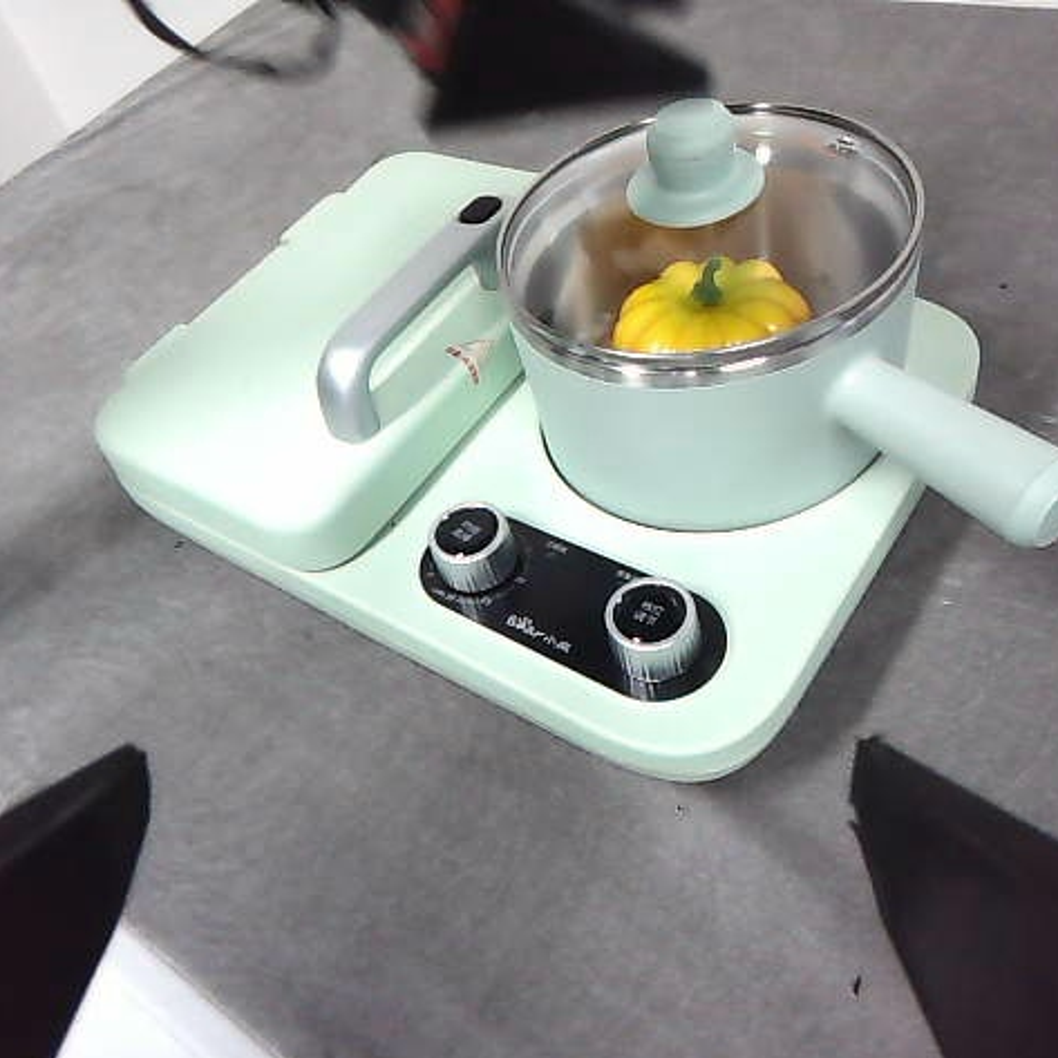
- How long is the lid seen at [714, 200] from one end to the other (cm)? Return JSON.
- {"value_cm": 15.3}
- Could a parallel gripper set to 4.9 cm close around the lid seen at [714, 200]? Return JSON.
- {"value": false}
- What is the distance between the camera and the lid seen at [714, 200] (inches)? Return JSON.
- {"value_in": 14.1}
